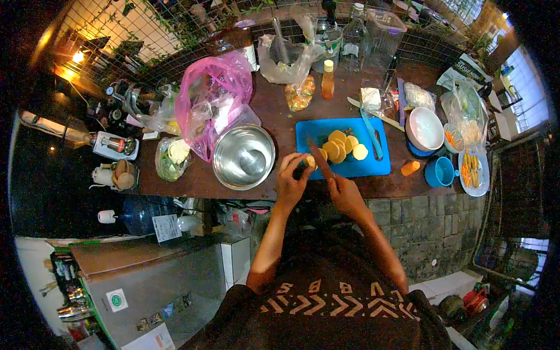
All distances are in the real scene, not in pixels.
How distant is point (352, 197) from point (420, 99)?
466mm

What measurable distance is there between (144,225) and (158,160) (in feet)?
1.576

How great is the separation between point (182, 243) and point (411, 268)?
1976mm

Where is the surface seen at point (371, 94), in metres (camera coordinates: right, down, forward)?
(0.290, -0.282, 0.485)

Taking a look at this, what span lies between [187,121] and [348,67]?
0.610 meters

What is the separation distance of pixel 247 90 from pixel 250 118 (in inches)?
3.91

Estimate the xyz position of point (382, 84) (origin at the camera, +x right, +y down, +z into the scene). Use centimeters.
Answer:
(37.5, -35.8, 52.5)

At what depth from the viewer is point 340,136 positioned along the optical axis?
0.504 meters

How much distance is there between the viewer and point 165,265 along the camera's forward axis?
755 mm

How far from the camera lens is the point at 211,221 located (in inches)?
45.06

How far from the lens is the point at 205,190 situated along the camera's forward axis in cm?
107.4

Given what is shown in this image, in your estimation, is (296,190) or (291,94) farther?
(291,94)

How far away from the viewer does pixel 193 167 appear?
1.053 metres

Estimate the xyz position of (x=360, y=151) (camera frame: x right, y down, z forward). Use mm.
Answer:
(236, -88, 503)

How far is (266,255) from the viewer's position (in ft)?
1.381

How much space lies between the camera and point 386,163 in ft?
1.640

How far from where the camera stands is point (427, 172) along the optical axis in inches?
18.12

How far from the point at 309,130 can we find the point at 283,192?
0.224 meters

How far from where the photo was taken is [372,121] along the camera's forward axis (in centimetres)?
50.8
